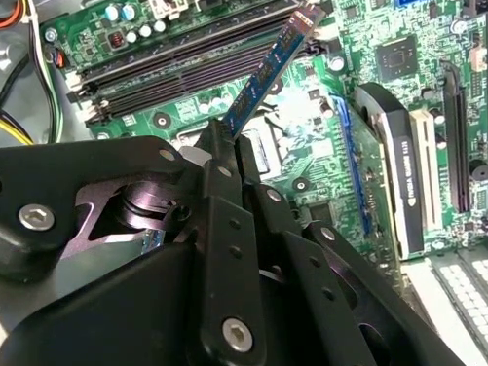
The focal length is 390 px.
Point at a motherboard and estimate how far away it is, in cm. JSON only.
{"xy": [368, 132], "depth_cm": 19.0}
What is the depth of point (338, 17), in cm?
21.6
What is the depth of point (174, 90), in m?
0.240
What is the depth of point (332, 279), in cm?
9.4
